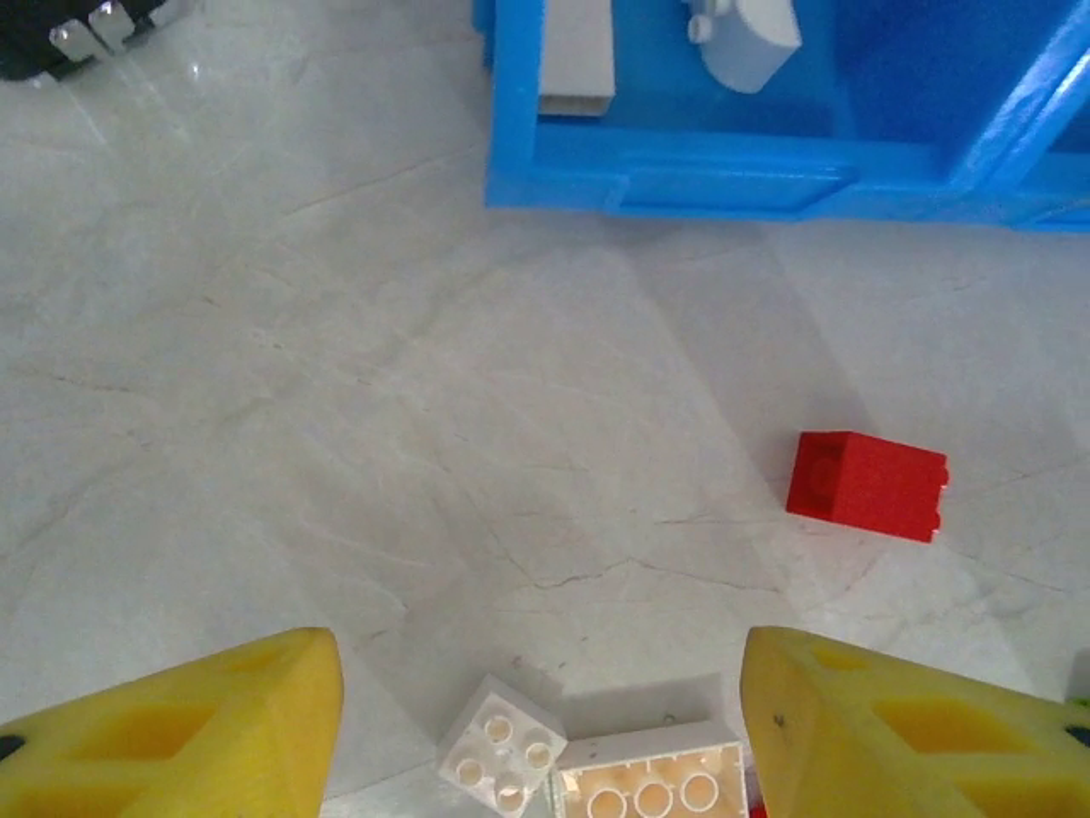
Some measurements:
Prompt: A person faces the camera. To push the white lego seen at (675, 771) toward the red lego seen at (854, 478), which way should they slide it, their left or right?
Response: Left

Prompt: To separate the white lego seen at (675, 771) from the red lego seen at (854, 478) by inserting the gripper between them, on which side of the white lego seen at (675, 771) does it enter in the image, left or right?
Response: Right

